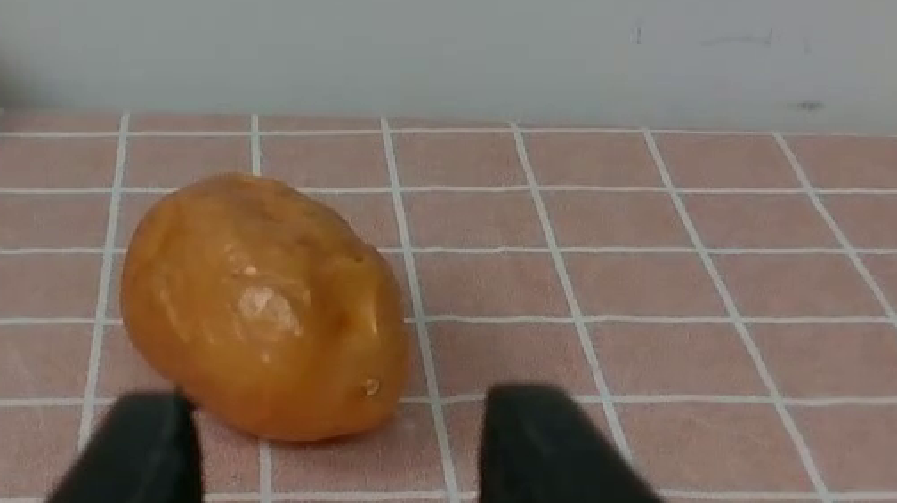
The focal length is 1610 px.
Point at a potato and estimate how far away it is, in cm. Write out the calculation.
Location: (267, 304)
Endpoints: (146, 209), (394, 413)
Size in the image = sqrt((394 - 146)^2 + (413 - 209)^2) = 321 px
Physical size ≈ 8.3 cm
Distance = focal length * physical size / size in the image = 1610 * 8.3 / 321 = 41.6 cm
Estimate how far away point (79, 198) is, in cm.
52.2
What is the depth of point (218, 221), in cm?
39.9
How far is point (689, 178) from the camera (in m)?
0.525
